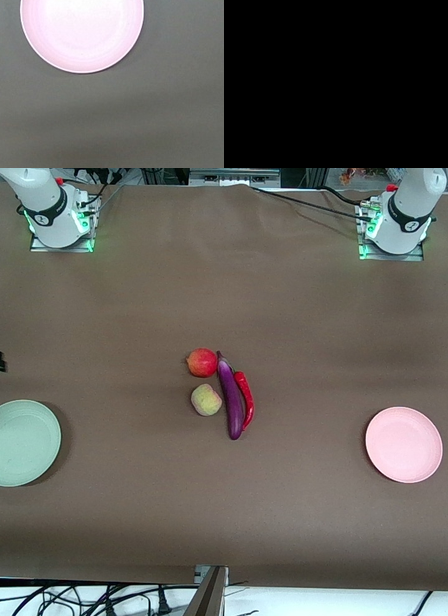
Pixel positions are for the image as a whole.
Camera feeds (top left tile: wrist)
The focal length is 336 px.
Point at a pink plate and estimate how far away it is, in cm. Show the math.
Location: (83, 10)
Edges: (20, 10), (144, 10)
Size in pixels = 144 - 20 = 124 px
True size ≈ 19.8 cm
Depth = focal length · true size / size in pixels = 336 · 19.8 / 124 = 53.7 cm
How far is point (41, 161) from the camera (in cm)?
59.0
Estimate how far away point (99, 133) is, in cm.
58.1
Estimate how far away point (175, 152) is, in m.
0.582
